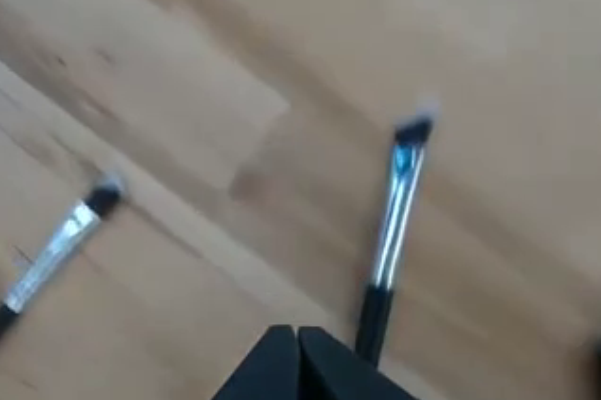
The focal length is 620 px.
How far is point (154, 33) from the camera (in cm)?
19.5
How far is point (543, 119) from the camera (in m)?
0.18
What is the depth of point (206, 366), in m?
0.19
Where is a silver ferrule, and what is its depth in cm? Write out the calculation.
Location: (80, 223)
Endpoints: (8, 306), (90, 210)
Span in pixels = sqrt((90 - 8)^2 + (306 - 210)^2) = 126 px
Real span ≈ 4.1 cm
Depth = focal length * real span / span in pixels = 620 * 4.1 / 126 = 20.2 cm
